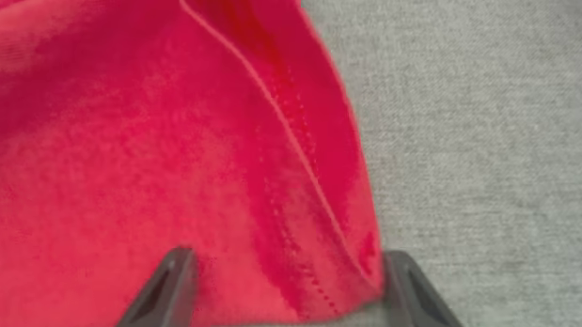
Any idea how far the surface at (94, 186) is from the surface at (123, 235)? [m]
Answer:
My estimate is 0.015 metres.
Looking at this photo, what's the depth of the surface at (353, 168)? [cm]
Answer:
11.1 centimetres from the camera.
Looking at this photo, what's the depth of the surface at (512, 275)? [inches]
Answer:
That's 4.0 inches.
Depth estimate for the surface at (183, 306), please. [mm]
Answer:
Around 90 millimetres.
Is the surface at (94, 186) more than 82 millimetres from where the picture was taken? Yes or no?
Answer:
Yes
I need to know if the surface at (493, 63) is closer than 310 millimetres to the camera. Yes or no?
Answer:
Yes
